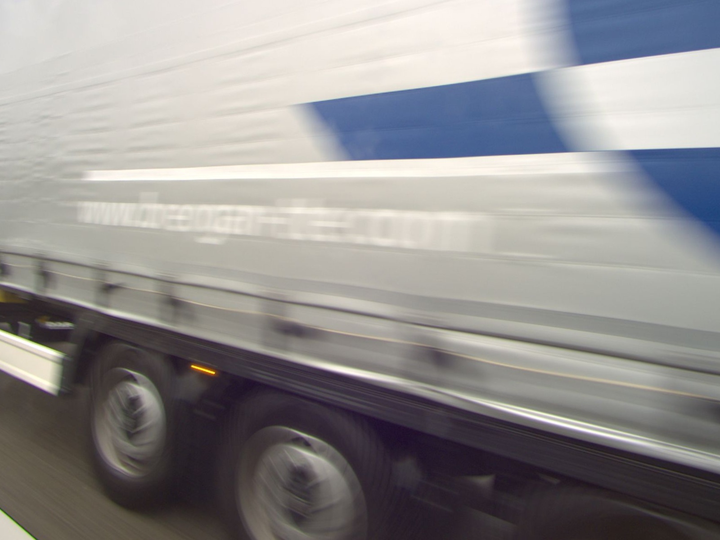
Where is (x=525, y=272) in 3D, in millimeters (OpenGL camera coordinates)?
(542, -8, -1472)

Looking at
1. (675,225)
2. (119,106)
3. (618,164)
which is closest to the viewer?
(675,225)

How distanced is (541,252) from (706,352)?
0.48 meters

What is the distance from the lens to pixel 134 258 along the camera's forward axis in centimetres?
250

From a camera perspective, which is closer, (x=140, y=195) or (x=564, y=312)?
(x=564, y=312)

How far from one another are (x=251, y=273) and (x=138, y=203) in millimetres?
1096

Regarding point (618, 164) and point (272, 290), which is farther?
point (272, 290)

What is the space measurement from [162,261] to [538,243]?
1892 mm

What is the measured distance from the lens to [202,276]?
2.14 meters

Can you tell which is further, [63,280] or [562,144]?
[63,280]

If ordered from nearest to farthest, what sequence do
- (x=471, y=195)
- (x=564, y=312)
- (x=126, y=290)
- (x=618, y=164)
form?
(x=618, y=164) < (x=564, y=312) < (x=471, y=195) < (x=126, y=290)

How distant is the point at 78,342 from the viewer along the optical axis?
695 centimetres

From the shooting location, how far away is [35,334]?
268 cm

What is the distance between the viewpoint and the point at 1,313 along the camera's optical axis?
320 centimetres

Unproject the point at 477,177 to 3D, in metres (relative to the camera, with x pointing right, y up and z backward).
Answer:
(0.40, 0.30, -1.54)

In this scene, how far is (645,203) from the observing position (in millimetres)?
1272

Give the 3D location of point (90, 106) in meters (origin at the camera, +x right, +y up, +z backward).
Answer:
(-1.72, 1.00, -2.82)

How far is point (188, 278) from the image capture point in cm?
221

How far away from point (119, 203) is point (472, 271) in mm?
2261

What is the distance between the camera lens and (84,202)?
9.00 feet

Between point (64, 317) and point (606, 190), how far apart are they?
2.78 metres

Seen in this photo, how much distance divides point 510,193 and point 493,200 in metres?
0.07

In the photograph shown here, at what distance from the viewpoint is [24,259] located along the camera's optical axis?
3096 mm
